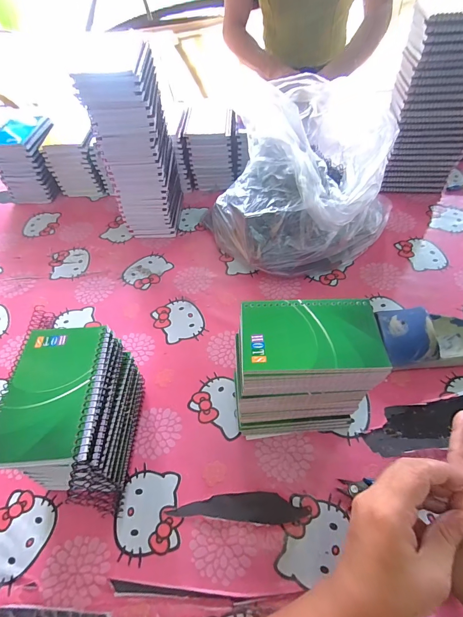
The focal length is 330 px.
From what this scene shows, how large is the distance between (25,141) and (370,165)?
65.1cm

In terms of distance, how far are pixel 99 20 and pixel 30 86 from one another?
0.44 metres

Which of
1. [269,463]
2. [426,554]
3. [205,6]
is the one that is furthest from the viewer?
[205,6]

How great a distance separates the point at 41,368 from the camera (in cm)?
31.6

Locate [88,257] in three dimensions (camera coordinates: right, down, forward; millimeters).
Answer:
(-272, -98, 622)

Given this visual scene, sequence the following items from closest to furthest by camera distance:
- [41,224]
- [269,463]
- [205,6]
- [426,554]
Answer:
[426,554] → [269,463] → [41,224] → [205,6]

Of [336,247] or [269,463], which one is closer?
[269,463]

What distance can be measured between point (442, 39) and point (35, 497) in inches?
32.26

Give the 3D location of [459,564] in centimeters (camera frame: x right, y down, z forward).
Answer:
(16.0, 17.9, 22.9)

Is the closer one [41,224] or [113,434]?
[113,434]

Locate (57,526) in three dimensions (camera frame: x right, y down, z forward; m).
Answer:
(-0.189, 0.237, 0.355)

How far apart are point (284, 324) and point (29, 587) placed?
36.3 cm

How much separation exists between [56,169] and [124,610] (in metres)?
0.75

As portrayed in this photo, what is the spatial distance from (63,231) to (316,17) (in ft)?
3.24

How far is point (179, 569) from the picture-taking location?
32.5 centimetres

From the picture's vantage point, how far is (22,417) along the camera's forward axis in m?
0.28

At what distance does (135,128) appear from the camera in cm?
47.6

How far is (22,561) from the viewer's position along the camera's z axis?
1.106 feet

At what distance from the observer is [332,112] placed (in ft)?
1.82

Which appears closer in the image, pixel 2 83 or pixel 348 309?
pixel 348 309

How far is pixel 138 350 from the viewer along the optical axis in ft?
1.59

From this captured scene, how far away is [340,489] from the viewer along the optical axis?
0.36 m

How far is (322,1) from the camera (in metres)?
0.95
